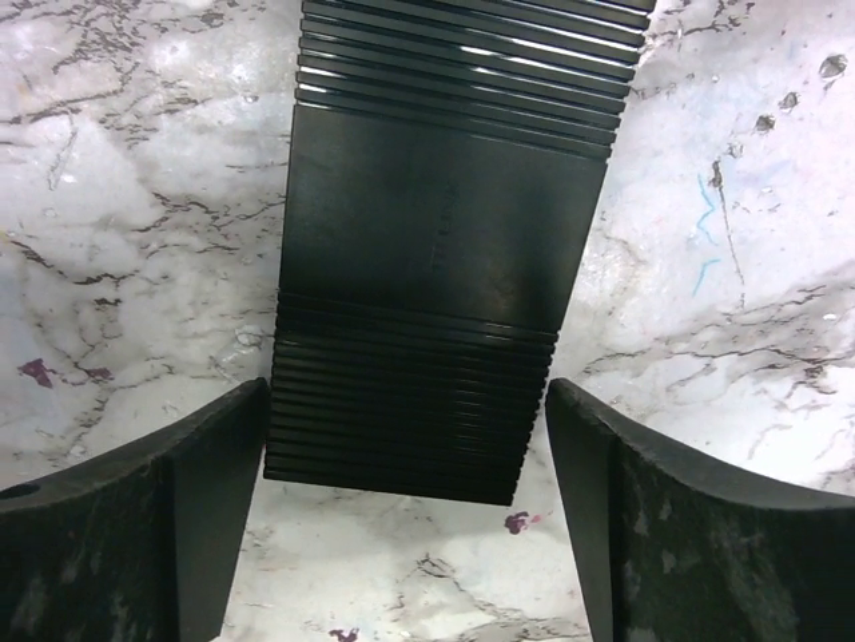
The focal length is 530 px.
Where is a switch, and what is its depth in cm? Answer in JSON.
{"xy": [436, 226], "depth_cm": 11.1}
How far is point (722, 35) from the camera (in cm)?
12.4
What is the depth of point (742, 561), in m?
0.059
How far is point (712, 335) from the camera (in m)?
0.154
